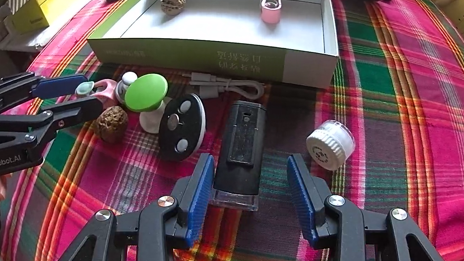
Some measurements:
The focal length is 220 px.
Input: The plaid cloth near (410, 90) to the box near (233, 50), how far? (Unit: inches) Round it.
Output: ~6 inches
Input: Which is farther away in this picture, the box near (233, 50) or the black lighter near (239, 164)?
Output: The box lies farther out.
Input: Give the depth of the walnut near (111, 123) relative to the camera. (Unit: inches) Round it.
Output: Roughly 5 inches.
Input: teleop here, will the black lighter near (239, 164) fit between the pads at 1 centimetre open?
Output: no
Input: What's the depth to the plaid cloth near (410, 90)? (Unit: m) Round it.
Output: Depth: 0.16 metres.
